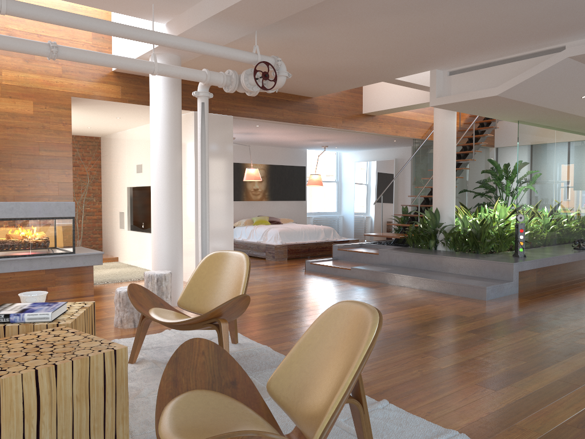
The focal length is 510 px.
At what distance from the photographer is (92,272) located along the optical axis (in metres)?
5.86

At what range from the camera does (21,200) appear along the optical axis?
5.37m

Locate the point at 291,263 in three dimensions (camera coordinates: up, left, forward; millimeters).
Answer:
(-767, 15, 8889)

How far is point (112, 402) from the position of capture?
2070mm

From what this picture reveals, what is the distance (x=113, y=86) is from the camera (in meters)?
5.95

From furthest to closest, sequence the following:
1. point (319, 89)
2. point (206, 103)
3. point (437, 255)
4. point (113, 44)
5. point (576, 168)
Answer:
point (576, 168)
point (319, 89)
point (437, 255)
point (113, 44)
point (206, 103)

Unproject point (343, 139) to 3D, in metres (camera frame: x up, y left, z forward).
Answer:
(1.65, -1.06, 10.48)

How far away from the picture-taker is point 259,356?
143 inches

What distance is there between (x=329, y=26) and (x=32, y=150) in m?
3.38

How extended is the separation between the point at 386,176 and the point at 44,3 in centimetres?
853

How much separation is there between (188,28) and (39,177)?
2.41 meters

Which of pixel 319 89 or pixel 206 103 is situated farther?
pixel 319 89

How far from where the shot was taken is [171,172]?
5.27m

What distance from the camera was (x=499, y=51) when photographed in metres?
5.43

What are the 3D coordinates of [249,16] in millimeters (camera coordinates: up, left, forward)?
(1664, 354, 4162)

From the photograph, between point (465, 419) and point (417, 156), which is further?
point (417, 156)

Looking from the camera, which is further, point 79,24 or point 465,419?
point 79,24

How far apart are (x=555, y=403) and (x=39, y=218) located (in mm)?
5078

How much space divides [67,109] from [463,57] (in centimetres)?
445

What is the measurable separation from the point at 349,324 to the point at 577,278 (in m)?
6.57

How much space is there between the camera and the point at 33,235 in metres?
5.45

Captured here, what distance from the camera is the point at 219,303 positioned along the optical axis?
3.67 meters

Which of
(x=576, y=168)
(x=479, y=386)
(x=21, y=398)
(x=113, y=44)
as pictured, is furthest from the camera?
(x=576, y=168)
